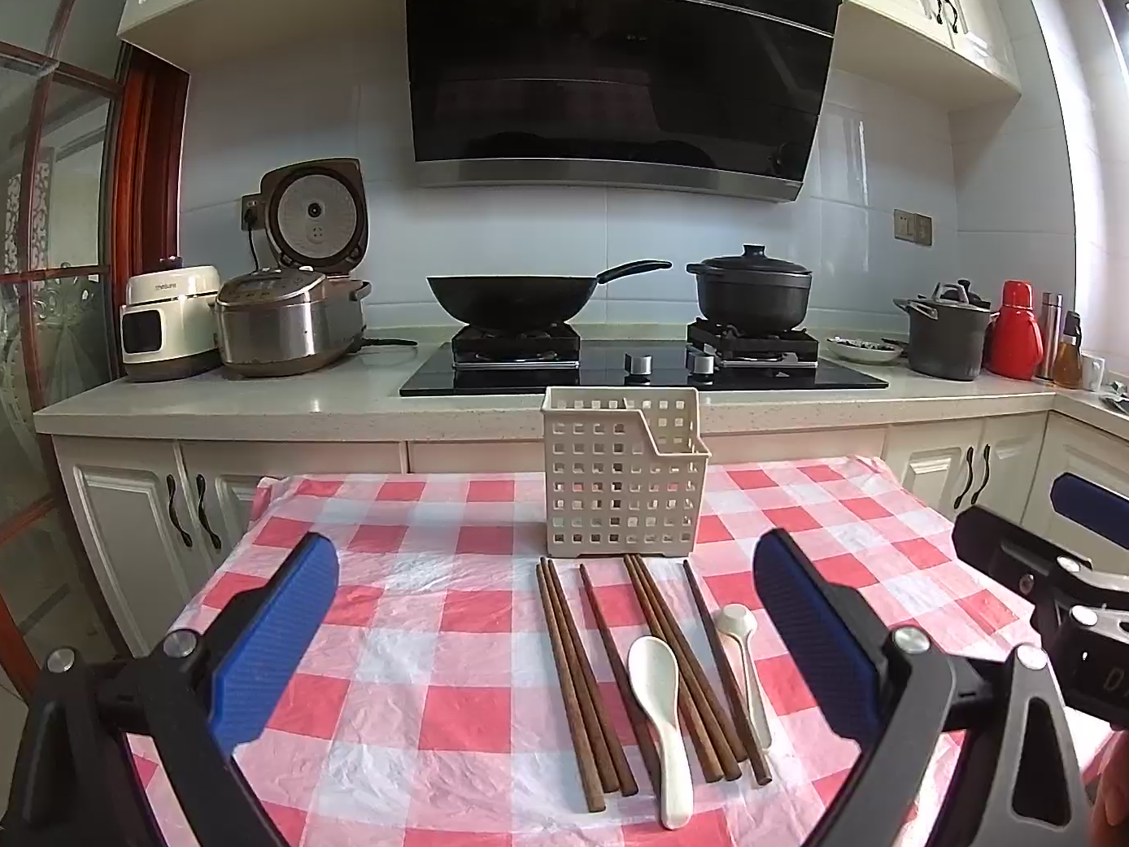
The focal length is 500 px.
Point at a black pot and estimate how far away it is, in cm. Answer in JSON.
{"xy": [754, 291], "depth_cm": 83.3}
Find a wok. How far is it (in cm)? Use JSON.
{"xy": [492, 302], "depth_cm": 80.9}
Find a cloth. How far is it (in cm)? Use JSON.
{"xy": [411, 754], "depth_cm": 23.7}
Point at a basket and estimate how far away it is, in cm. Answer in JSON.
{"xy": [623, 452], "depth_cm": 43.0}
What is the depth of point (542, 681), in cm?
30.6
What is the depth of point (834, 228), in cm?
119.2
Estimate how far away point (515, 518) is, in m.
0.543
